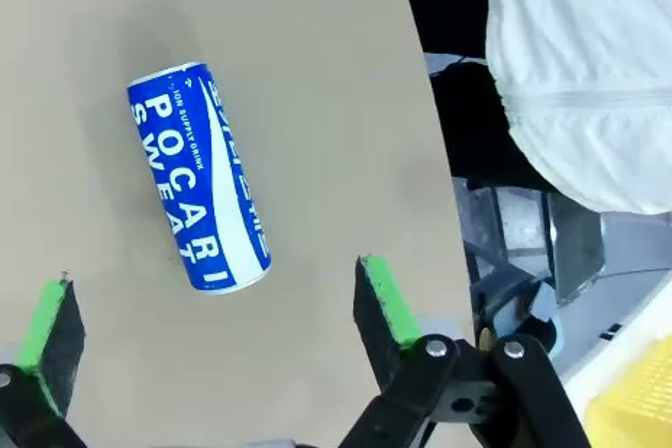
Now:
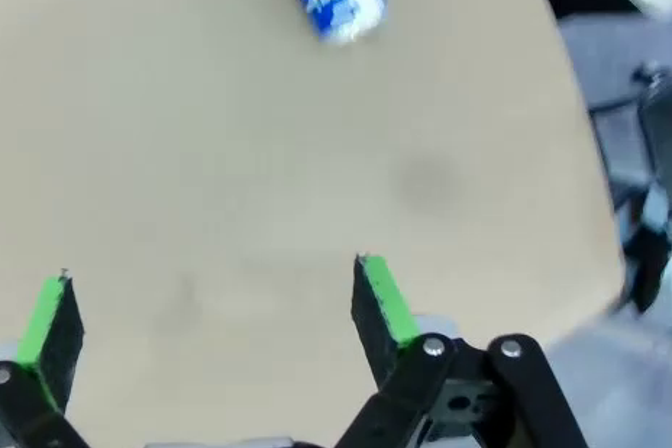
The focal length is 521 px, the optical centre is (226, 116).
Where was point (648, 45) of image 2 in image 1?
hidden
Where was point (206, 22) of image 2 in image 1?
[69, 245]
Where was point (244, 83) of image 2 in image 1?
[108, 311]
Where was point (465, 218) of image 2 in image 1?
[329, 422]
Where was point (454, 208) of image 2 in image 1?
[318, 415]
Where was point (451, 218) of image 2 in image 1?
[314, 423]
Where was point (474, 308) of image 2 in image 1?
out of view
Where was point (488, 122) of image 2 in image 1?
hidden
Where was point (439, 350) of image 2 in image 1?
on the gripper
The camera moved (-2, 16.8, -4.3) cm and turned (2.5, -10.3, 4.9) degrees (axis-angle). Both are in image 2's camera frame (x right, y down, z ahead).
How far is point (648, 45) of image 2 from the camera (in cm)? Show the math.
In image 1: hidden, so can't triangulate
Depth by eye: about 133.6 cm
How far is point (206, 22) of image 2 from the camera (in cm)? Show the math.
In image 1: (69, 245)
Lens distortion: too large to triangulate
Depth by eye: about 36.4 cm
